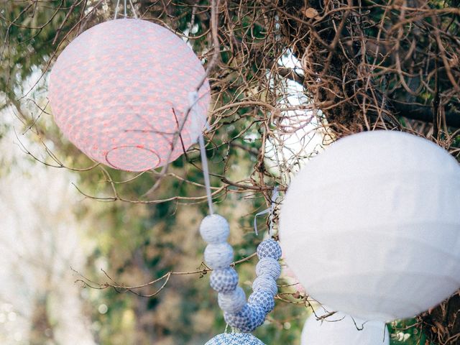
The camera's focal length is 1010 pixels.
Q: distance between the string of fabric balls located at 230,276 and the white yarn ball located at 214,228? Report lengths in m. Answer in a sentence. From the string of fabric balls located at 230,276 to the white yarn ball located at 214,228 it is 0.09 m.
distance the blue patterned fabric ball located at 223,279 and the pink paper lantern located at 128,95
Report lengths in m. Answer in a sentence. The estimated distance from the pink paper lantern located at 128,95 to the blue patterned fabric ball located at 223,279 is 0.38 m.
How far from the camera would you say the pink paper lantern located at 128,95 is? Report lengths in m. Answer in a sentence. The distance between the lens and the pink paper lantern located at 128,95 is 1.86 m.
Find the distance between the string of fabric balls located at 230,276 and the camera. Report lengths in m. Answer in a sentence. In this image, the depth of the string of fabric balls located at 230,276 is roughly 1.81 m.
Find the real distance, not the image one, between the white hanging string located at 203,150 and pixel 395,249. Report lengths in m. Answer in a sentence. Pixel 395,249 lies at a distance from the white hanging string located at 203,150 of about 0.43 m.
